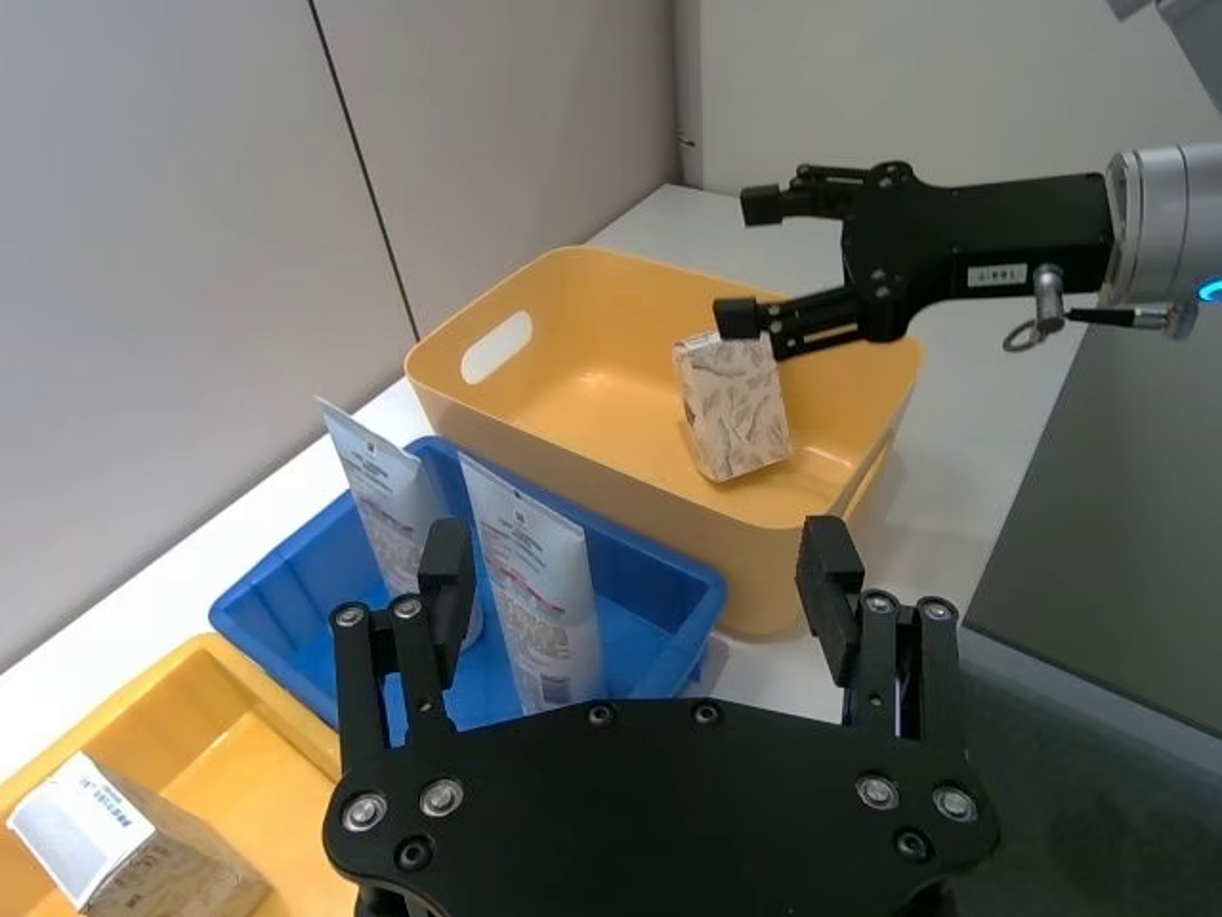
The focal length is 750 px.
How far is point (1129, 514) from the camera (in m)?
0.945
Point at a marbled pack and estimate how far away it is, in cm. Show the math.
Position in the image: (732, 407)
Edges: (684, 414), (782, 395)
Size in pixels = √((782 - 684)² + (414 - 395)²) = 100 px
Real size ≈ 6.8 cm
Depth = focal length · real size / size in pixels = 750 · 6.8 / 100 = 51.0 cm
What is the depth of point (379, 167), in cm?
58.3
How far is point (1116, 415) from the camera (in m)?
0.871
